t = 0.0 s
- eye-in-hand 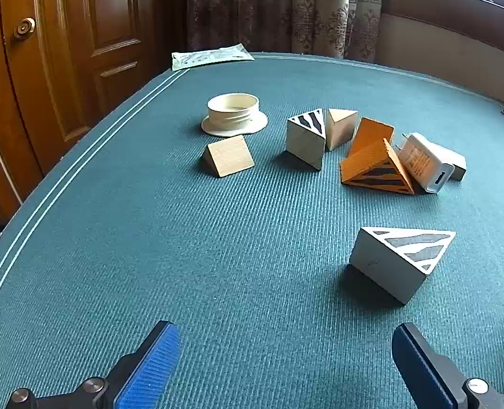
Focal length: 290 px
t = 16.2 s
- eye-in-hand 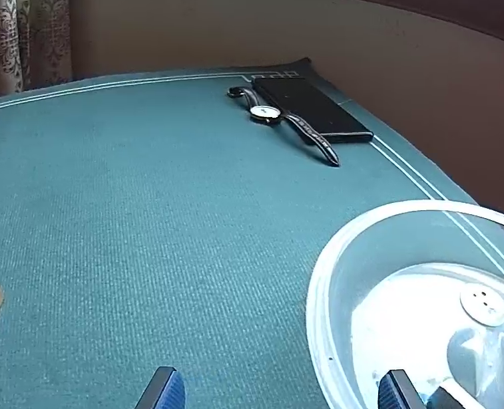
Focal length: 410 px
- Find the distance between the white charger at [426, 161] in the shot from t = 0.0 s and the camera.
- 7.6 inches.
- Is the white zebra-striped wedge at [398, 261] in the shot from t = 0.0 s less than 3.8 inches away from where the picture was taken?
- No.
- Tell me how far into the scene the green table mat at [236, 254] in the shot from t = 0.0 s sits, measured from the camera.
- 6.4 inches.
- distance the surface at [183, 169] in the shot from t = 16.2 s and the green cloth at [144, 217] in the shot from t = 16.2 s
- 2.7 inches.
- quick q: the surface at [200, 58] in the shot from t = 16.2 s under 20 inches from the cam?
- No.
